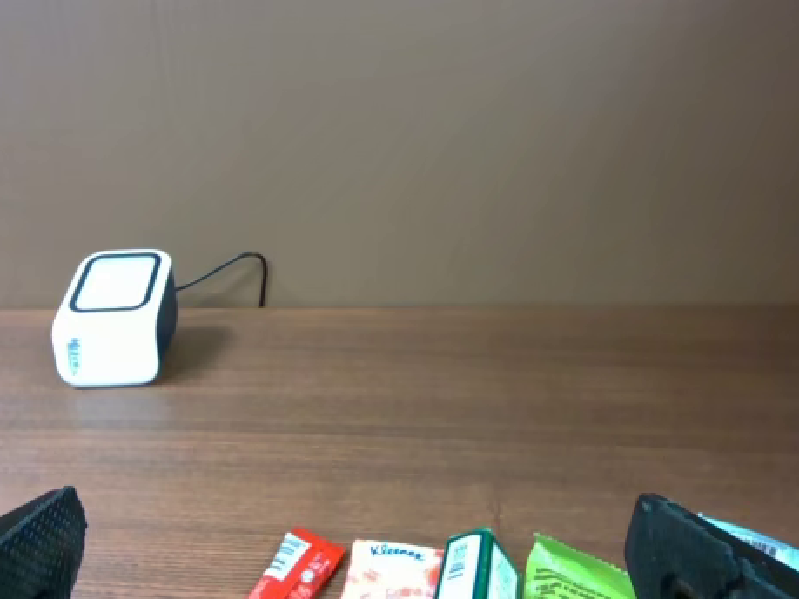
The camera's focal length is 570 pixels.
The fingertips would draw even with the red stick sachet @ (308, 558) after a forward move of 15.4 centimetres.
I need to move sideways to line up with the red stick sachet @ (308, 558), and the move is 2.6 centimetres to the left.
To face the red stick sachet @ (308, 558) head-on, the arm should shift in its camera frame down.
